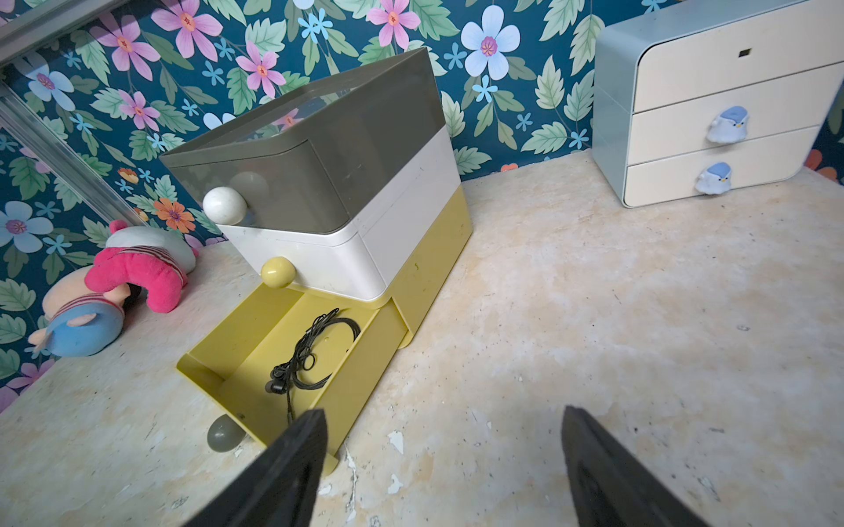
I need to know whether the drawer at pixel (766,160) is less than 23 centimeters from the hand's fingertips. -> no
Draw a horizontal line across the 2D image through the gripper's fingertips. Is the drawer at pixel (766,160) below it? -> no
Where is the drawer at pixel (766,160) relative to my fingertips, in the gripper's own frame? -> right: 35.2 centimeters, up: 3.3 centimeters, forward: 26.7 centimeters
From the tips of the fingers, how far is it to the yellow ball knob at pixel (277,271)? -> 23.4 centimeters
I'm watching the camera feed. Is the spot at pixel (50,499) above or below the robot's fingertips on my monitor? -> below
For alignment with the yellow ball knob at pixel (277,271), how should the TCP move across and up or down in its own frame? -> left: 14.9 centimeters, down: 4.5 centimeters
